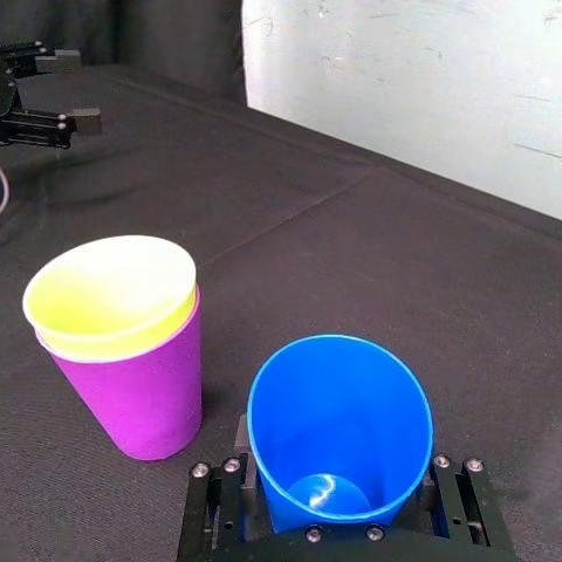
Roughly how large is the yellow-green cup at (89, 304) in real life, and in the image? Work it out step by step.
Actual span ~ 5.9 cm
Opposite edges: (28, 320), (195, 278)
Apparent span = sqrt((195 - 28)**2 + (320 - 278)**2) = 172 px
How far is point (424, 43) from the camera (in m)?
0.679
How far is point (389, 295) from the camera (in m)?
0.319
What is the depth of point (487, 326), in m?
0.297
